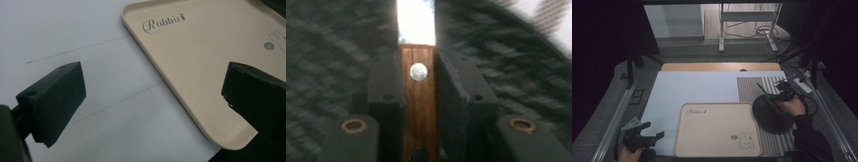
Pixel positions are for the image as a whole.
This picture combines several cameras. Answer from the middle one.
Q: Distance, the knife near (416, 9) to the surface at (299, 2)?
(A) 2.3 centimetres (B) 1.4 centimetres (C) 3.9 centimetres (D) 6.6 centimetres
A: D
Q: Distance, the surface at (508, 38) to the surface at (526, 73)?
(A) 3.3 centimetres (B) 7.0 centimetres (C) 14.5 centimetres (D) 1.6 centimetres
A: D
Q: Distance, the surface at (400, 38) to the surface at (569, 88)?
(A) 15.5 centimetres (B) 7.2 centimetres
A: B
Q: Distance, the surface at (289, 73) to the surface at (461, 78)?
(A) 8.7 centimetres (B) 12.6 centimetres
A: A
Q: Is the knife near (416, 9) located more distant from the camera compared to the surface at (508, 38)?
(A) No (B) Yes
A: A
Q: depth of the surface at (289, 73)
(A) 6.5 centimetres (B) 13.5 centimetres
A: B
